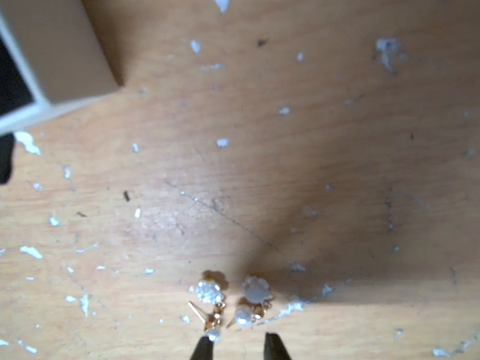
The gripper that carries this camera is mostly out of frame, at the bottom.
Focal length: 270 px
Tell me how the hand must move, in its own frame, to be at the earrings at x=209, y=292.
9 millimeters left, 8 millimeters up and 18 millimeters forward
